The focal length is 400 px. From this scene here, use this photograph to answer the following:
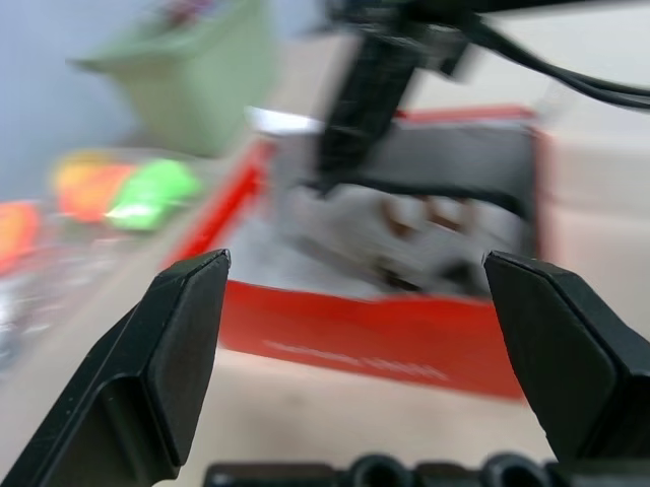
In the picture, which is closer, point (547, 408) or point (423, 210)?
point (547, 408)

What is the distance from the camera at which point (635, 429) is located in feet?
0.194

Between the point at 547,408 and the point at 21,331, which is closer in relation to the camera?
the point at 547,408

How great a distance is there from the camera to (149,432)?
2.49 inches

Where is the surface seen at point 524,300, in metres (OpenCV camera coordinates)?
(0.044, 0.012, 0.085)

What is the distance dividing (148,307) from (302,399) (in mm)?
190

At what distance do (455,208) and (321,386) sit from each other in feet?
0.443

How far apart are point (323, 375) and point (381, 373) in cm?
3.9

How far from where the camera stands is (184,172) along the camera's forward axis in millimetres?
420

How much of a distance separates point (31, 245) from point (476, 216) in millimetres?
428

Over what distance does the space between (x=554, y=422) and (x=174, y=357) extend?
0.070 metres

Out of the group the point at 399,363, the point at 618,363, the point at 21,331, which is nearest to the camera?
the point at 618,363

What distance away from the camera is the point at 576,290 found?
7.2 centimetres

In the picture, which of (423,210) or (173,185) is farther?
(173,185)

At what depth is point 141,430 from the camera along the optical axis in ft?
0.205

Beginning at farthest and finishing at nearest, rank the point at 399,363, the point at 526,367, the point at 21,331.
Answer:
the point at 21,331
the point at 399,363
the point at 526,367

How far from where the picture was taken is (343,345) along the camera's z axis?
219mm

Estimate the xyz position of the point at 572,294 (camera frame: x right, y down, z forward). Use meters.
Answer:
(0.046, 0.009, 0.072)

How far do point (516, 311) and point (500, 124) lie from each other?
0.646 ft

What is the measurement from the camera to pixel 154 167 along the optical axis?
0.423 meters

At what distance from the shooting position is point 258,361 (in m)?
0.266

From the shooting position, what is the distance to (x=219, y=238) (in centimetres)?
28.0

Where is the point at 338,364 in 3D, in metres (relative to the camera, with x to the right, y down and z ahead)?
(0.010, 0.071, 0.240)
